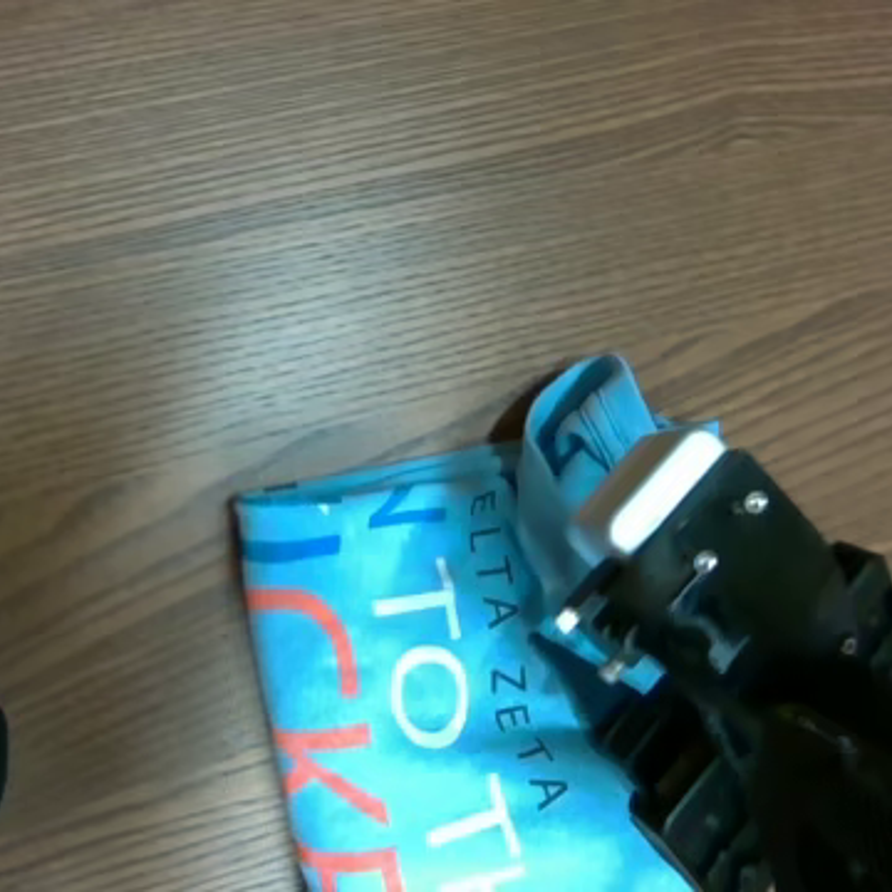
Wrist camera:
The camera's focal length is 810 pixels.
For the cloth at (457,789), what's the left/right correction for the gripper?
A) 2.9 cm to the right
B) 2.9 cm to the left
A)
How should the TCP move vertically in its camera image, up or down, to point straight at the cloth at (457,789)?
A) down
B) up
A)
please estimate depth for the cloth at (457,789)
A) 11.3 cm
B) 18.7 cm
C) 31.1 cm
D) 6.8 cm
C)
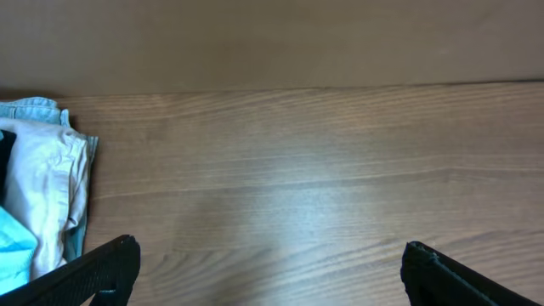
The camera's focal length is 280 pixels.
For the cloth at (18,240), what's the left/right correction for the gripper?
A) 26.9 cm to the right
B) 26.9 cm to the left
B)
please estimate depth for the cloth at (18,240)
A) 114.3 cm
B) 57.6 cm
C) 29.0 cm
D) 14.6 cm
C)
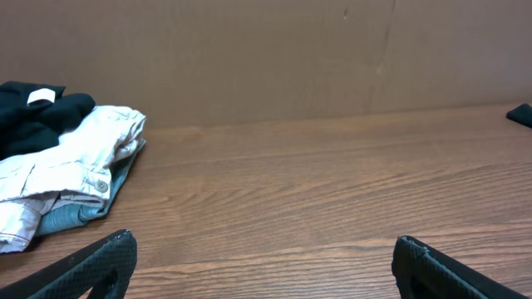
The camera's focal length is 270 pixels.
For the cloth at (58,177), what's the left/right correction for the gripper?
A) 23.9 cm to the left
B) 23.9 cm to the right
A)
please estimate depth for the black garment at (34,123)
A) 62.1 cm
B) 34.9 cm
B)
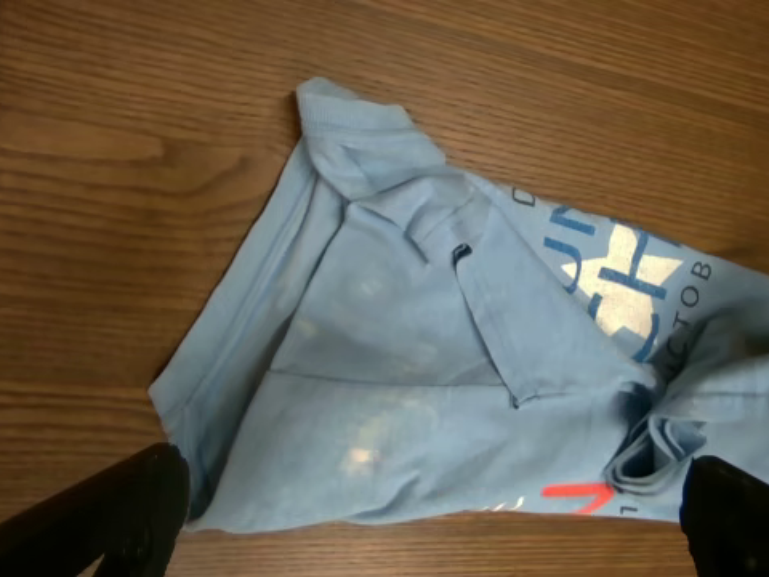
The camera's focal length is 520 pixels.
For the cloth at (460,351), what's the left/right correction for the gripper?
1.2 cm to the right
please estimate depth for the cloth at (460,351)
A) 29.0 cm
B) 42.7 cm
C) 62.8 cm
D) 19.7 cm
A)
